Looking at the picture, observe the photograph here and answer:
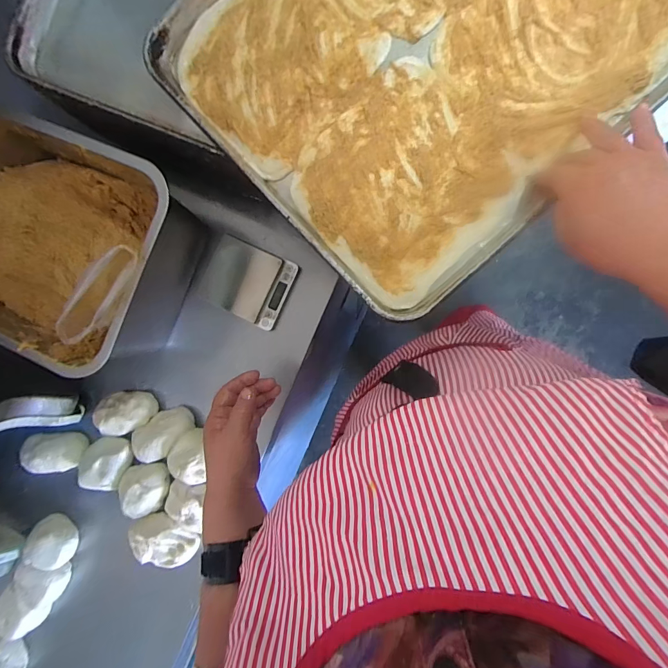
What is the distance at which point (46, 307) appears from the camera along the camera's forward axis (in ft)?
1.76

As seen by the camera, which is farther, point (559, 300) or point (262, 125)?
point (559, 300)

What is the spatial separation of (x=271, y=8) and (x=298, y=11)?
0.03 meters

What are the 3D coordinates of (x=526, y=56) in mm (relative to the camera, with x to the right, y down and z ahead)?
(182, -262, 357)

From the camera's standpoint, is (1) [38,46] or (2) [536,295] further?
(2) [536,295]

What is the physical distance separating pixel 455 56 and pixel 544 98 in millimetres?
93

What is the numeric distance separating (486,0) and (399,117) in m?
0.13

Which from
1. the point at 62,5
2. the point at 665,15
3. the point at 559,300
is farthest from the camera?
the point at 559,300

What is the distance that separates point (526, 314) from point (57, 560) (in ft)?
4.35

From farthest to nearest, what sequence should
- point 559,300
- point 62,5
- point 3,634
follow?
point 559,300 → point 3,634 → point 62,5

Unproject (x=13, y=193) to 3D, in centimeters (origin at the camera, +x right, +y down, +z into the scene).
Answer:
(-47.2, -20.7, 56.4)

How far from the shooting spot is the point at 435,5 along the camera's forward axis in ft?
1.21

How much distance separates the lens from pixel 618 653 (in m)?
0.14

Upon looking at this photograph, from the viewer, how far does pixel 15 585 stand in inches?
21.85

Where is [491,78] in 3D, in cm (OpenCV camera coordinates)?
(15.0, -24.3, 36.0)

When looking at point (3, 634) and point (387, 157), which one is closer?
point (387, 157)

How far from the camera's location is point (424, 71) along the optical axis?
37.1 cm

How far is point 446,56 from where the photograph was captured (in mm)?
366

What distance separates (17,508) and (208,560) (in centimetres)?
44.2

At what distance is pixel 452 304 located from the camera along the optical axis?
49.93 inches

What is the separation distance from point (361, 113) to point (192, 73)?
190 mm

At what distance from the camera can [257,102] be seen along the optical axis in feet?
1.29

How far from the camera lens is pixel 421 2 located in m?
0.37
